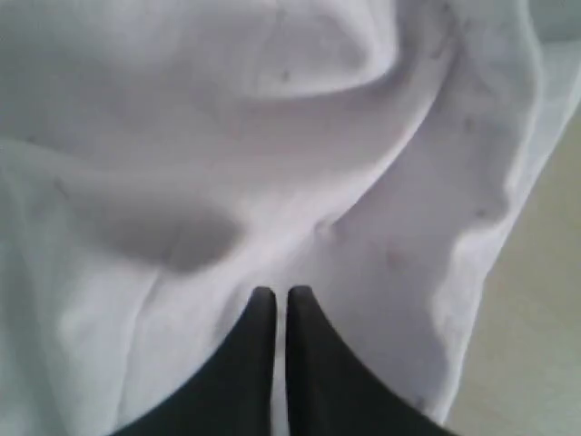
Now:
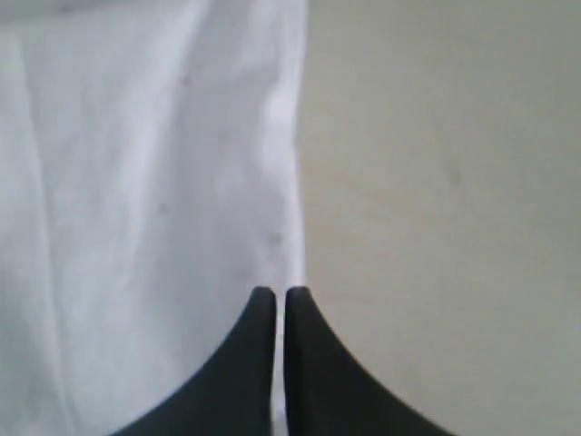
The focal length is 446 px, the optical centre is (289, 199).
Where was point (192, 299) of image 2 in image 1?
hidden
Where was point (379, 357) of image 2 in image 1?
out of view
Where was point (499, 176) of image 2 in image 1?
out of view
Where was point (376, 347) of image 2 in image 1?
out of view
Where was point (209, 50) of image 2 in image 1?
[397, 90]
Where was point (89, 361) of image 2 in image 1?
hidden
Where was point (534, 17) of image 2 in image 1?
out of view
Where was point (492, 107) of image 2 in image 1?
out of view
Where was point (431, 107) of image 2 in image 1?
out of view
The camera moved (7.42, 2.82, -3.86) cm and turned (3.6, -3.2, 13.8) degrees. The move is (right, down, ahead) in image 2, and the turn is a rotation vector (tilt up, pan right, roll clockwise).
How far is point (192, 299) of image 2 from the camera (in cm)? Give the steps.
In image 1: hidden, so can't triangulate
Depth ≈ 20.7 cm
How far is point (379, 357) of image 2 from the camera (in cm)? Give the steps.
In image 1: out of view, so can't triangulate
Depth ≈ 21.2 cm
